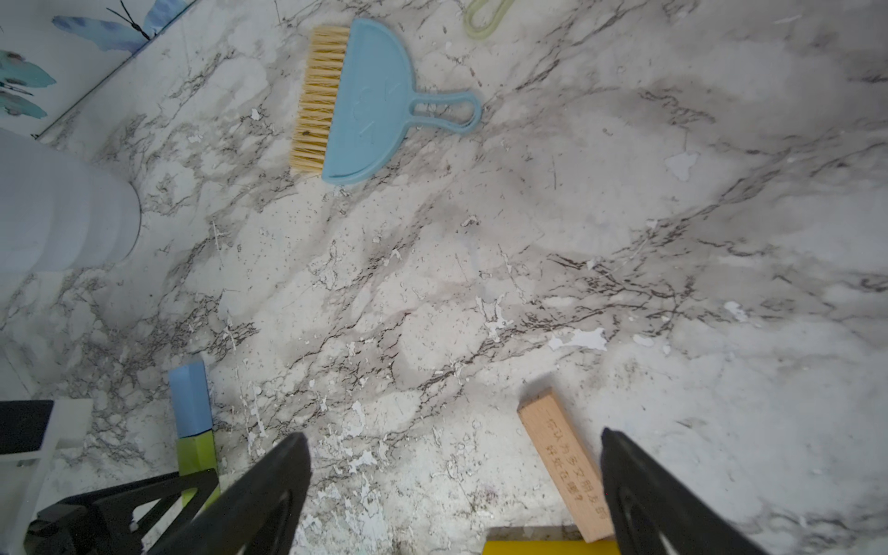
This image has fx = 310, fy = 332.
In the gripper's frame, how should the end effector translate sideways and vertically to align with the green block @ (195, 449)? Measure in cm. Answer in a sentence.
To center the green block @ (195, 449) on the tool axis, the gripper moves 22.8 cm to the left and 16.8 cm down.
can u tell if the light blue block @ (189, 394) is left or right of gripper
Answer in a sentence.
Relative to the end effector, the light blue block @ (189, 394) falls on the left.
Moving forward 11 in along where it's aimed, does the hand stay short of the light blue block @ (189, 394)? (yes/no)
no
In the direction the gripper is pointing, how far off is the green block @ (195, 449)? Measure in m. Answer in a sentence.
Along where the gripper points, the separation between its tips and the green block @ (195, 449) is 0.121 m.
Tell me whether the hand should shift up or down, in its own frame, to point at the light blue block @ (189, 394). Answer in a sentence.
For pointing at the light blue block @ (189, 394), the required vertical shift in the gripper frame is down.
